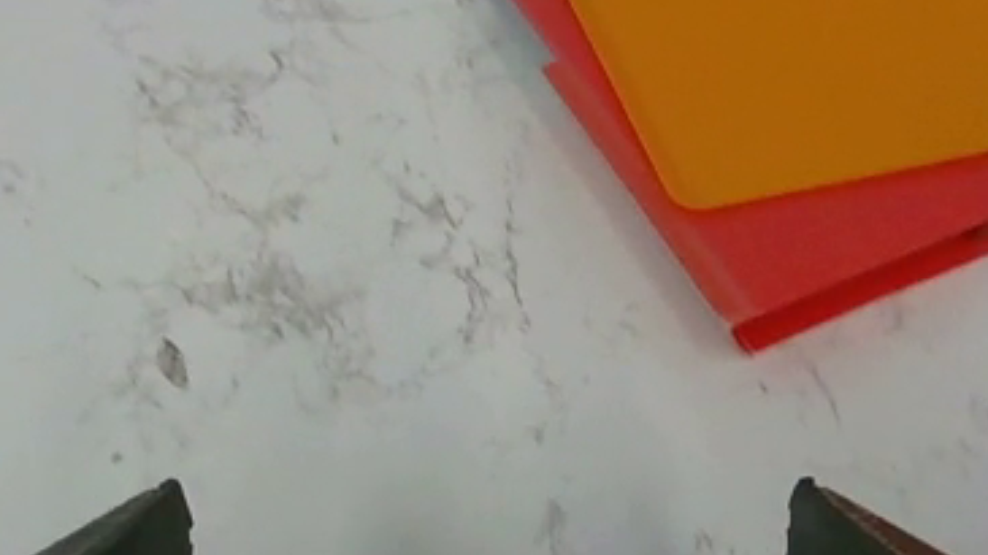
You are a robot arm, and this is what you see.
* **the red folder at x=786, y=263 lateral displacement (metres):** right by 0.065
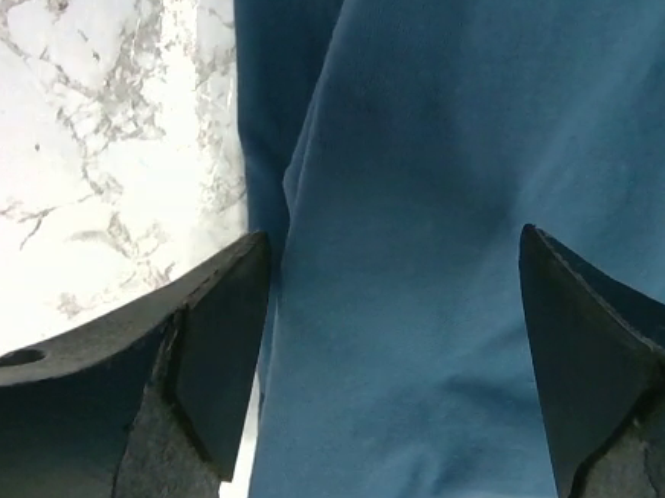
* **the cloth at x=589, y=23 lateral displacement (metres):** right by 0.047
